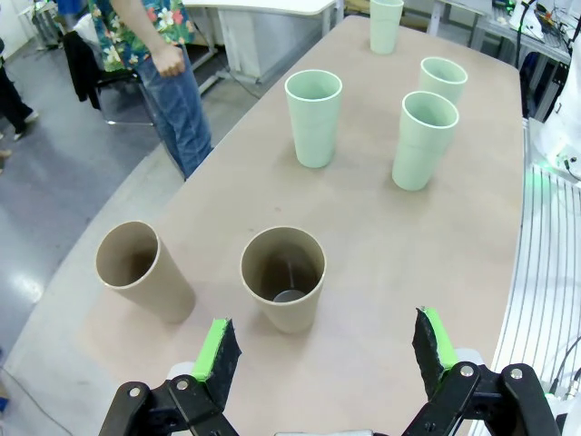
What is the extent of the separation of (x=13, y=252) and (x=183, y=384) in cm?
234.3

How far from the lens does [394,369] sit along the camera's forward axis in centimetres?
40.0

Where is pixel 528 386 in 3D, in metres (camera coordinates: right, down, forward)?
(0.070, 0.048, 0.071)

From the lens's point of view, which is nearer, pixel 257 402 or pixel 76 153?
pixel 257 402

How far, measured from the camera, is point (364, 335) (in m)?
0.430

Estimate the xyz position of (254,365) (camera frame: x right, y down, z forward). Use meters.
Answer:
(-0.052, 0.191, 0.415)

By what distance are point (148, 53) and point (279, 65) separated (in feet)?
5.385

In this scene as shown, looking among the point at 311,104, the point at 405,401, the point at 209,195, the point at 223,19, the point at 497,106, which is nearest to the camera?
the point at 405,401

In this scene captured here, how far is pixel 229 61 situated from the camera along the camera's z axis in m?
2.256

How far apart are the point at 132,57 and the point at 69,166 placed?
1.452m

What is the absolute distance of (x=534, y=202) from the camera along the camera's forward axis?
69.4 centimetres

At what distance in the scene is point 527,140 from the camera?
823 mm

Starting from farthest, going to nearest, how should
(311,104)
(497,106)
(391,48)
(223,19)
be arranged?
1. (223,19)
2. (391,48)
3. (497,106)
4. (311,104)

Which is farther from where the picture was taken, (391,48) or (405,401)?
(391,48)

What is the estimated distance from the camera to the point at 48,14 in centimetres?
286.4

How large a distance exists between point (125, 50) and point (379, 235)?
1021 millimetres

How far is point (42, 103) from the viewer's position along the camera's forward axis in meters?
2.521

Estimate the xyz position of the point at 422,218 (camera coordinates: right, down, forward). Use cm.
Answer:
(21.8, -1.0, 52.5)

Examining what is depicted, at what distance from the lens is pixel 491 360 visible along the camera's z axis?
15.27 inches

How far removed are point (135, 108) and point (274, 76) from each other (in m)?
1.098

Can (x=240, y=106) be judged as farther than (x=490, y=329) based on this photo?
Yes

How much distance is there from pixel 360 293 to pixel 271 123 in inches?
15.60

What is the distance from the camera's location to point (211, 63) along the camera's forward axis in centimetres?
249.1
